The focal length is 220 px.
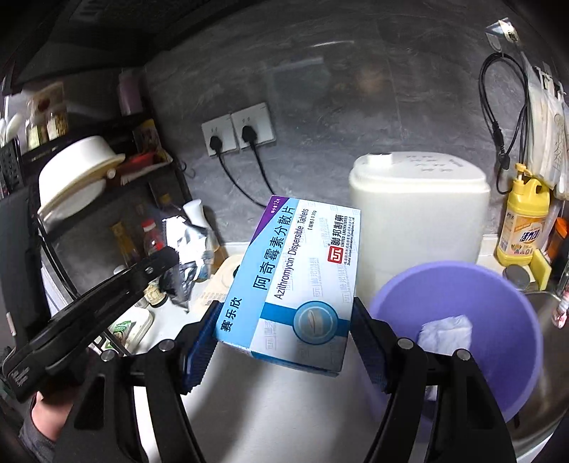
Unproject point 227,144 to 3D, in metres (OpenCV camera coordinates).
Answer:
(-0.129, -0.227, 0.453)

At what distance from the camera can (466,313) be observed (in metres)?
0.19

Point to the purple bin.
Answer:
(498, 285)

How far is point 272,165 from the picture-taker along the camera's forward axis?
1.524 ft

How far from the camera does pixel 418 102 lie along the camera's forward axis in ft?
0.97

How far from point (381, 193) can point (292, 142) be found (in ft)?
0.90

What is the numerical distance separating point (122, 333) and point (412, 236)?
608mm

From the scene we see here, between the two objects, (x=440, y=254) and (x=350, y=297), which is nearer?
(x=350, y=297)

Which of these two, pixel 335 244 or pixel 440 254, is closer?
pixel 335 244

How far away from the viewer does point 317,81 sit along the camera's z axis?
13.30 inches

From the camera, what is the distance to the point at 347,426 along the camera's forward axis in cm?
20.7

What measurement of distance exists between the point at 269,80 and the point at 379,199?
1.137 ft

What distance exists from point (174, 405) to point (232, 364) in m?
0.34

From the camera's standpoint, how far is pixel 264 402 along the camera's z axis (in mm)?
265

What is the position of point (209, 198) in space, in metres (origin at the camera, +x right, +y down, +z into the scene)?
(-0.202, -0.125, 0.561)

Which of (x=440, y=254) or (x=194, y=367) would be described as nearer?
(x=194, y=367)

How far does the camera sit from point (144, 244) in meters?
0.48

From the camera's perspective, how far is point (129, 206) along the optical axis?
531mm

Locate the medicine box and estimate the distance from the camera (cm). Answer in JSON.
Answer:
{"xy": [295, 281], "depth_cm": 11.4}
